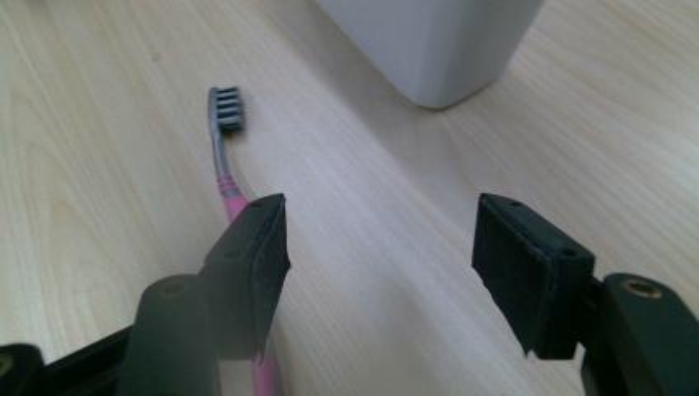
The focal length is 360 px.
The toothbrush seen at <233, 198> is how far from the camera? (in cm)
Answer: It's 17.0 cm away.
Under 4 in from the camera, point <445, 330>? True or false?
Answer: false
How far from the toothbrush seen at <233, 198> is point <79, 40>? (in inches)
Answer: About 6.5 in apart.
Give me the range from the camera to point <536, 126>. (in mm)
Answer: Its depth is about 193 mm.
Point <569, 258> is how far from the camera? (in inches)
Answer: 2.7 in from the camera.
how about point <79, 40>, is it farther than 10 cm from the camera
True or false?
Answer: true
